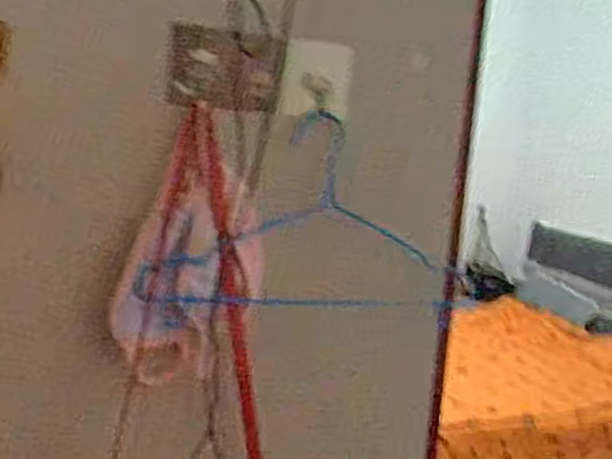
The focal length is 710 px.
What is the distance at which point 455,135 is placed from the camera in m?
0.863

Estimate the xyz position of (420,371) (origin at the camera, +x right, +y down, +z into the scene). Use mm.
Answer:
(144, 179, 888)

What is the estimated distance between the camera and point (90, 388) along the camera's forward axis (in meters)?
0.720

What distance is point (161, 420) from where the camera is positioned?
743mm

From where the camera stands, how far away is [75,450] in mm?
711

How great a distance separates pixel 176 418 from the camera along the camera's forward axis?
75.2 cm

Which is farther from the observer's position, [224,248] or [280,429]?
[280,429]

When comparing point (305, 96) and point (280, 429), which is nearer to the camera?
point (305, 96)

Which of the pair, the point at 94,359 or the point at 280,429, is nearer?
the point at 94,359

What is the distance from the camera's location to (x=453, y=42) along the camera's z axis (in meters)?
0.872

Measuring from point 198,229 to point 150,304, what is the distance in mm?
88

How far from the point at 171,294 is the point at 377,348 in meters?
0.316

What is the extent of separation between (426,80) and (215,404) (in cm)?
46.9

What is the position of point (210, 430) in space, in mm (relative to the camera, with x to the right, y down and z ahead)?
(-103, 218, 772)

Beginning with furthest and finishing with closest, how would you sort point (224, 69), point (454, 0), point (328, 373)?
point (328, 373), point (454, 0), point (224, 69)

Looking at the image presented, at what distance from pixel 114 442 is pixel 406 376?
0.372m

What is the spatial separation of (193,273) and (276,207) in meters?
0.110

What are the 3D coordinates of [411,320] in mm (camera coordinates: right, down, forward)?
(133, 115, 891)

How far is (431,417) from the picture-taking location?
0.914 metres

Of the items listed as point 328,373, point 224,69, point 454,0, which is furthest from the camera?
point 328,373

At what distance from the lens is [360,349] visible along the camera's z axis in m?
0.940

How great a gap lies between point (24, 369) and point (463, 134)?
21.96 inches

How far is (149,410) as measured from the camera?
2.403 feet
